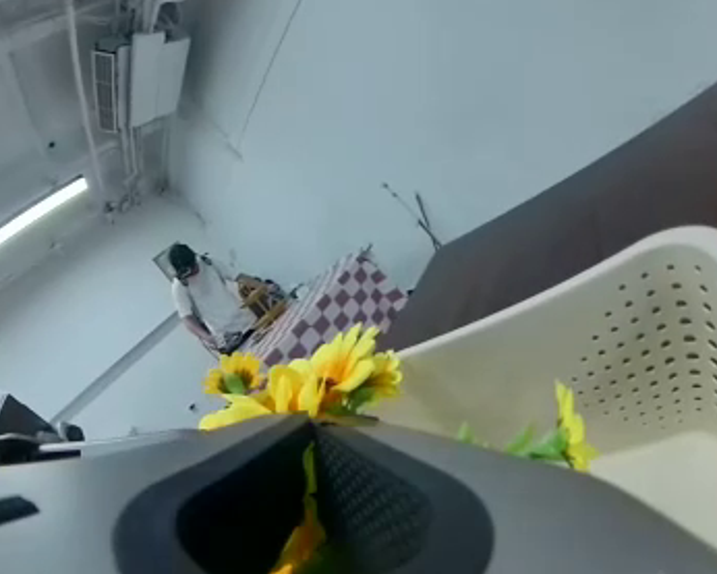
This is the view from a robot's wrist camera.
**Question:** does point (351, 301) sit further than 60 cm away from the lens
Return a boolean.
**Answer:** true

**Question:** Q: distance between point (104, 262) and point (351, 301)? Use cm. Roughly is fine.
**Answer:** It's about 351 cm.

**Question:** I want to know how far point (164, 295) is from the camera. Use cm. Roughly is fine.
**Answer:** It's roughly 349 cm from the lens.

**Question:** I need to know: is point (442, 299) nearer the camera than point (129, 81) is? Return a boolean.
**Answer:** true

**Question:** Point (27, 154) or point (104, 262): which one is farther away from the camera?
**Answer:** Point (104, 262) is further.

**Question:** distance from camera to point (38, 374)? Use cm. Roughly is fine.
**Answer:** The camera is 244 cm from point (38, 374).

